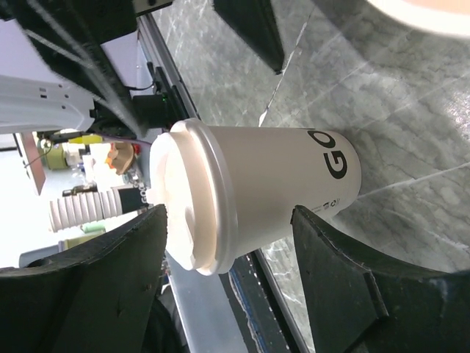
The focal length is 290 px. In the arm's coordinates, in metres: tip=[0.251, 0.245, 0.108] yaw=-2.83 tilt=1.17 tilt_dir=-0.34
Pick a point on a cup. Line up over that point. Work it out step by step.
Cup: at (229, 184)
Going straight down, the gripper lands at: (328, 190)
Offset right in the picture ≈ 0.013 m, ignoring height (the point only appears left of the landing spot because of the viewpoint)
Offset up in the picture ≈ 0.019 m
Picture right, in the arm's axes = (cos(yaw), sin(yaw)) = (cos(-2.83), sin(-2.83)) = (-0.952, -0.307)
Picture up, in the arm's axes = (-sin(yaw), cos(yaw)) = (0.307, -0.952)
Move = offset right × picture right + offset up × picture up = 0.013 × (-0.952, -0.307) + 0.019 × (0.307, -0.952) = (-0.007, -0.022) m
Target = tip + move = (0.251, 0.245) + (-0.007, -0.022) = (0.244, 0.223) m
Length of the move = √((-0.007)² + (-0.022)²) = 0.023 m
Lined up before moving (within 0.02 m)? 0.023 ≥ 0.02, so no
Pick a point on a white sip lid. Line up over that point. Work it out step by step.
White sip lid: at (189, 179)
Going straight down, the gripper lands at: (328, 190)
Offset right in the picture ≈ 0.005 m, ignoring height (the point only appears left of the landing spot because of the viewpoint)
Offset up in the picture ≈ 0.022 m
Picture right, in the arm's axes = (cos(yaw), sin(yaw)) = (cos(-2.83), sin(-2.83)) = (-0.952, -0.307)
Picture up, in the arm's axes = (-sin(yaw), cos(yaw)) = (0.307, -0.952)
Move = offset right × picture right + offset up × picture up = 0.005 × (-0.952, -0.307) + 0.022 × (0.307, -0.952) = (0.002, -0.022) m
Target = tip + move = (0.251, 0.245) + (0.002, -0.022) = (0.253, 0.223) m
Length of the move = √(0.002² + (-0.022)²) = 0.022 m
Lined up before moving (within 0.02 m)? 0.022 ≥ 0.02, so no
